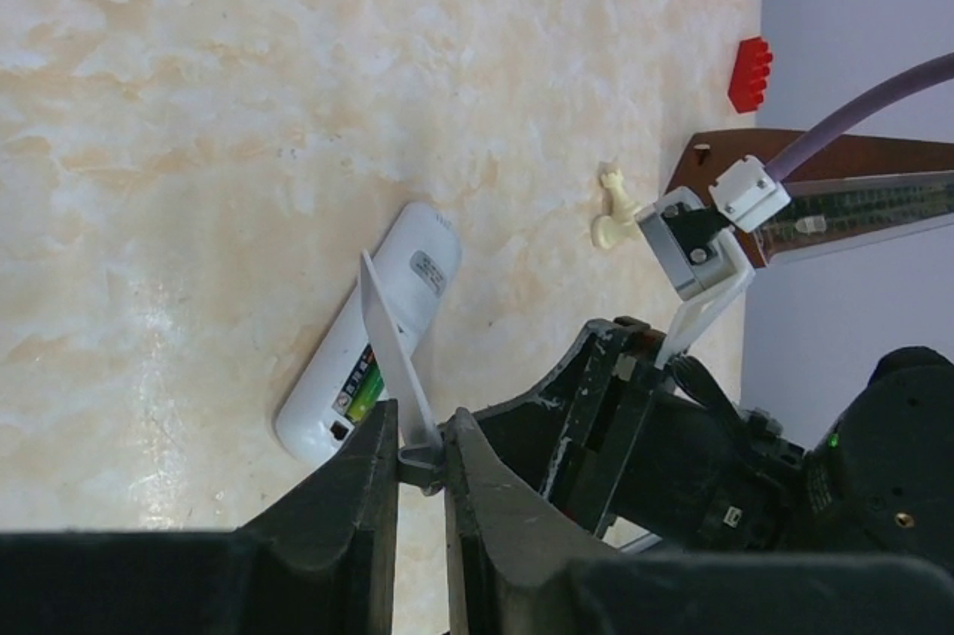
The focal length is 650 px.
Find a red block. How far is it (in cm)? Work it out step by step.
Location: (753, 67)
Endpoints: (742, 111), (759, 36)
Size in pixels = sqrt((759 - 742)^2 + (111 - 36)^2) = 77 px
Actual size: about 7.3 cm
Depth = focal length * actual size / size in pixels = 650 * 7.3 / 77 = 61.6 cm
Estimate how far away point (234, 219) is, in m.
0.274
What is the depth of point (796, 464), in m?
0.231
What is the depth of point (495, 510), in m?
0.086
